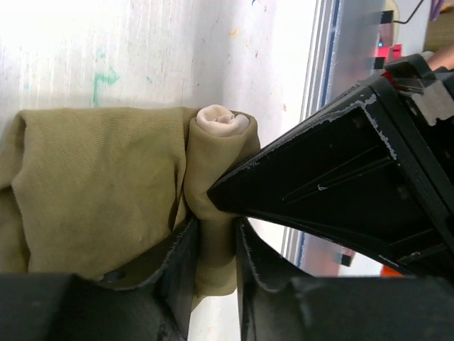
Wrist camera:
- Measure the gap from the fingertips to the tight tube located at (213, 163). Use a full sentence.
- The distance from the fingertips to the tight tube located at (213, 163) is 1.4 in.
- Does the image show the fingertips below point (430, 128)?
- Yes.
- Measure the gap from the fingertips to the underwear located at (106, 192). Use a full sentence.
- The distance from the fingertips to the underwear located at (106, 192) is 2.5 in.
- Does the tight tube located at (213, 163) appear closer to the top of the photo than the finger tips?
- Yes.
